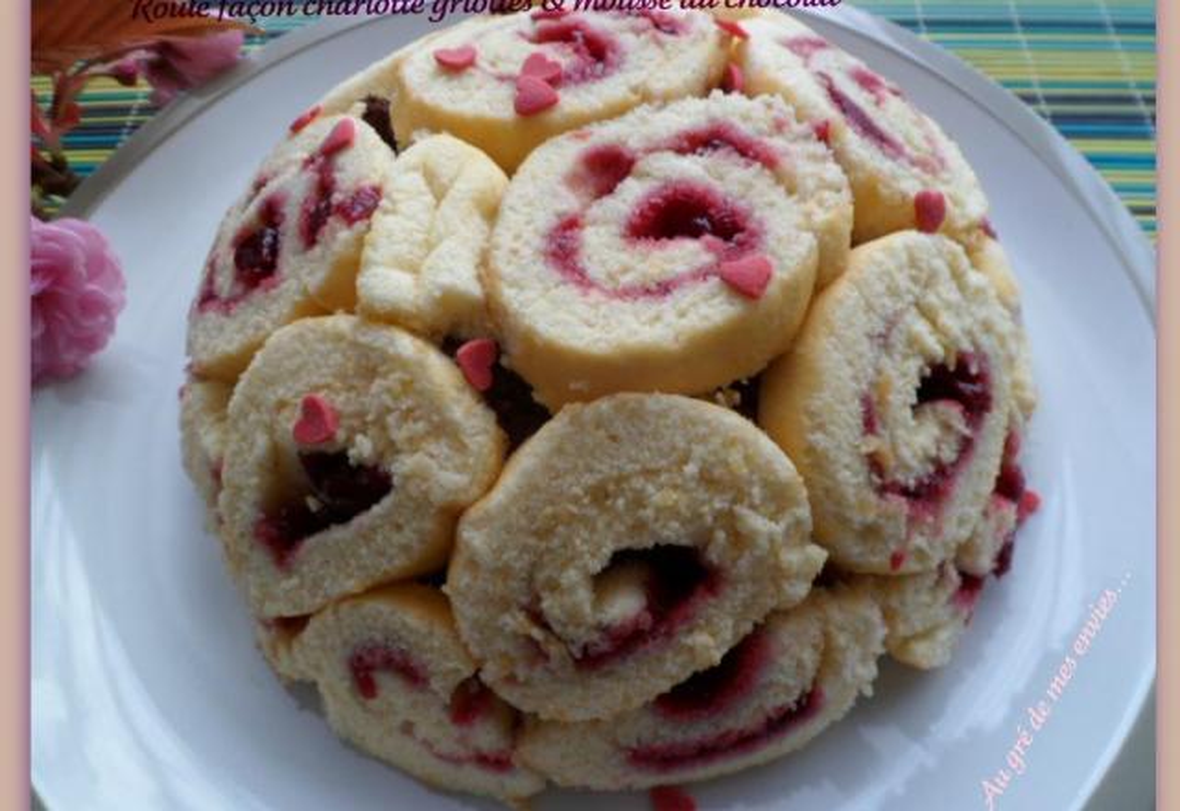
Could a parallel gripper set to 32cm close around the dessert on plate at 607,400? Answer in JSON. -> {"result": true}
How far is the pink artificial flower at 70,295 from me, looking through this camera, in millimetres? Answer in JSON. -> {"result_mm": 528}
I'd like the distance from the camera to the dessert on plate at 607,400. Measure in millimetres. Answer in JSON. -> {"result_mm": 447}
